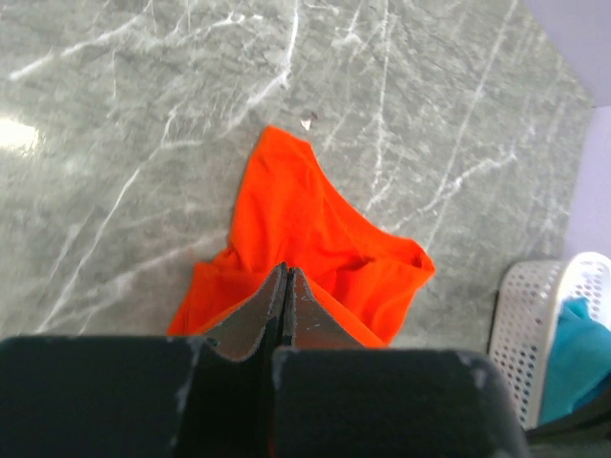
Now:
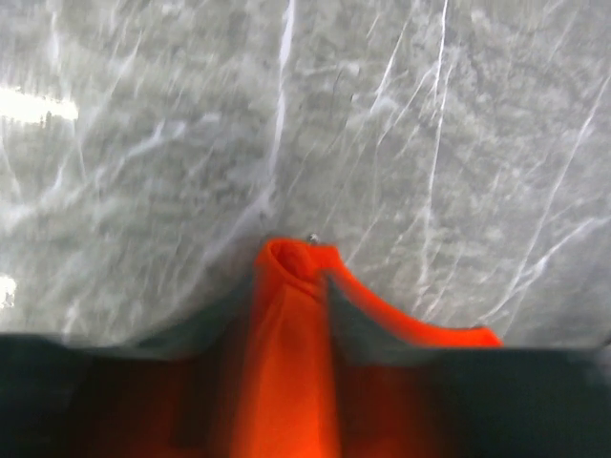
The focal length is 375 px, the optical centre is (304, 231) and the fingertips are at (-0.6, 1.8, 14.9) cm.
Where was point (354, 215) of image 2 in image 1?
[335, 104]
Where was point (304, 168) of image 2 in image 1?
[307, 64]
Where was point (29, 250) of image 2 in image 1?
[155, 65]
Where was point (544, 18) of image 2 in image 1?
[446, 12]
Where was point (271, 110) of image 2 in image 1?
[290, 22]
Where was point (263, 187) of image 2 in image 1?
[283, 68]
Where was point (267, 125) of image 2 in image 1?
[287, 31]
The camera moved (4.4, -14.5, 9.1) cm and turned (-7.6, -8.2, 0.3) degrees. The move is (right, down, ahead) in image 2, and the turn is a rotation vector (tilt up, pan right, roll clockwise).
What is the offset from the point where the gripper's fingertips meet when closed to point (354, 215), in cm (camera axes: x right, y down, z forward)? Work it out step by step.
Match in image 1: (335, 104)
Lens distortion: small
Without the rotation = (335, 104) rotated by (7.6, 8.2, -0.3) degrees = (393, 41)
Parallax in y = 41 - 215 = -174 px
Pixels from centre = 41 - 231 = -190 px
Depth = (focal length * move down - pixels from centre * move ahead) / parallax = (375 * (-14.5) - (-190) * 9.1) / (-174) = (-5437.5 - (-1729)) / (-174) = -3708.5 / (-174) = 21.3 cm
Right of the camera = (x - centre x) * depth / focal length = (354 - 304) * 21.3 / 375 = 2.8 cm
Down from the camera = (y - centre y) * depth / focal length = (215 - 231) * 21.3 / 375 = -0.9 cm
Offset = (right, down, depth) - fingertips = (2.8, -0.9, 21.3) - (-0.6, 1.8, 14.9) = (3.4, -2.7, 6.4) cm
Is that point where the fingertips would close? no
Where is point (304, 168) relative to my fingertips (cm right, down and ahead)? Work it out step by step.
Match in image 1: (307, 64)
Lens distortion: small
Without the rotation = (307, 64) rotated by (7.6, 8.2, -0.3) degrees = (362, -2)
Parallax in y = -2 - 168 = -170 px
Pixels from centre = -2 - 231 = -233 px
Depth = (focal length * move down - pixels from centre * move ahead) / parallax = (375 * (-14.5) - (-233) * 9.1) / (-170) = (-5437.5 - (-2120.3)) / (-170) = -3317.2 / (-170) = 19.5 cm
Right of the camera = (x - centre x) * depth / focal length = (304 - 304) * 19.5 / 375 = 0.0 cm
Down from the camera = (y - centre y) * depth / focal length = (168 - 231) * 19.5 / 375 = -3.3 cm
Offset = (right, down, depth) - fingertips = (0.0, -3.3, 19.5) - (-0.6, 1.8, 14.9) = (0.6, -5.1, 4.6) cm
Is that point where the fingertips would close? no
